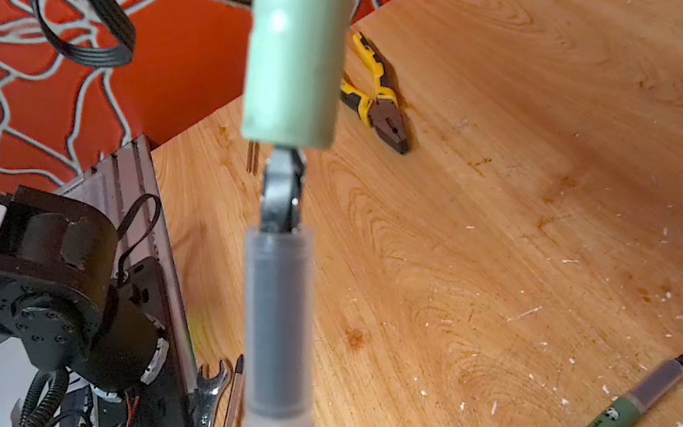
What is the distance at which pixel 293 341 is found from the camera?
0.234 feet

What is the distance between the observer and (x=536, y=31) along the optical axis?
0.491 meters

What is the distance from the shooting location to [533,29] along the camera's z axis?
1.621ft

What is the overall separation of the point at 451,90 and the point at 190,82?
30.8 centimetres

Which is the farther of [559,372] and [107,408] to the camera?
[107,408]

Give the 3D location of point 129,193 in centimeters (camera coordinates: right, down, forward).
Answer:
(-23.6, -1.9, 55.1)

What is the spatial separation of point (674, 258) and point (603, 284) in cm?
3.9

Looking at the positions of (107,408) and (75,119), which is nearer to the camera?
(107,408)

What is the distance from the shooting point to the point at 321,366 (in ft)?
1.119

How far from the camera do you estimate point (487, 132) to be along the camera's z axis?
433mm

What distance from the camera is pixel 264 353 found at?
0.232 ft

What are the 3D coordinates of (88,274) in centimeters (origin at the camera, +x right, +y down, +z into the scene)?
(-15.4, 3.5, 29.4)

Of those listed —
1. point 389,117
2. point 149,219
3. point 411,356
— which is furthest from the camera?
point 149,219

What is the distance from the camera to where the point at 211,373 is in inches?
14.29

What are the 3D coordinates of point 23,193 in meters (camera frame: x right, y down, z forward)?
(-0.199, -0.011, 0.303)

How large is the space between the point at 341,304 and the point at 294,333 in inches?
11.90

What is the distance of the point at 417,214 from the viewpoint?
0.402m

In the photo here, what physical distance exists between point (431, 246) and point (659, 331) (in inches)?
5.53

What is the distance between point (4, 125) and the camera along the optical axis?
55.7cm

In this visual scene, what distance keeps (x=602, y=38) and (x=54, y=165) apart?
1.896 feet

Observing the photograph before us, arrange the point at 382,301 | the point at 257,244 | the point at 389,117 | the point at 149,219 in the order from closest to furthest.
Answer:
the point at 257,244
the point at 382,301
the point at 389,117
the point at 149,219

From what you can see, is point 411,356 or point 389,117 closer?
point 411,356

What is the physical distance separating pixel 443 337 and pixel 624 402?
0.327 feet
